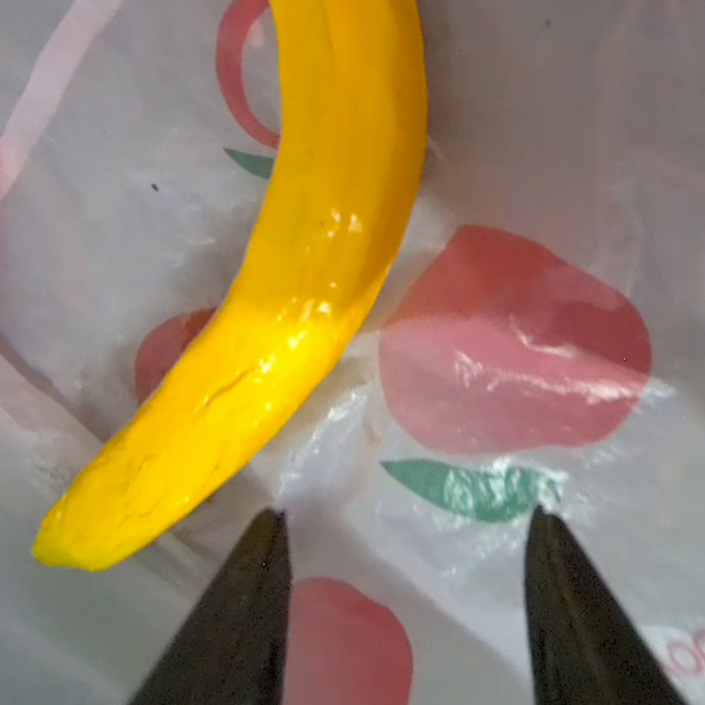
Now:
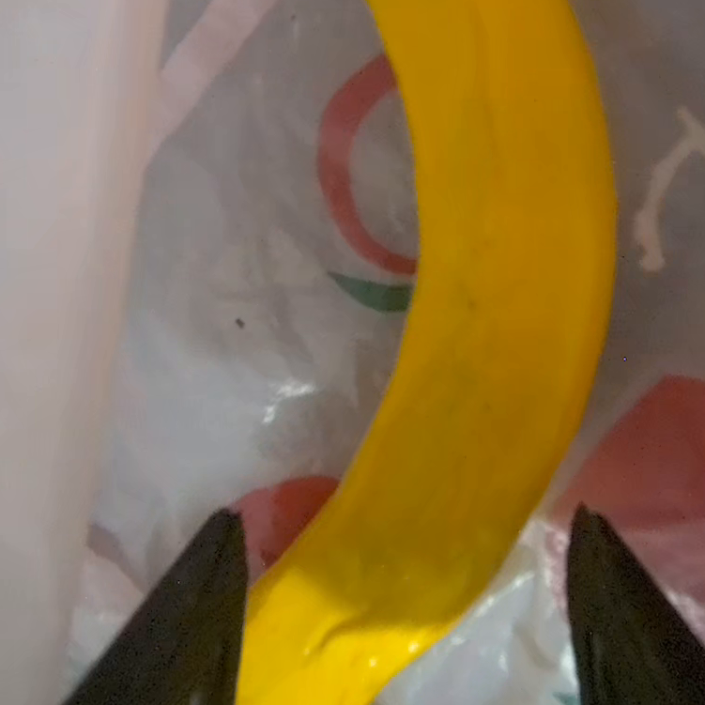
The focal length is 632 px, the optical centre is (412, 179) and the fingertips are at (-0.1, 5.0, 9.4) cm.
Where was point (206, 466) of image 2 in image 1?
[128, 305]
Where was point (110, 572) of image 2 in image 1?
[45, 401]
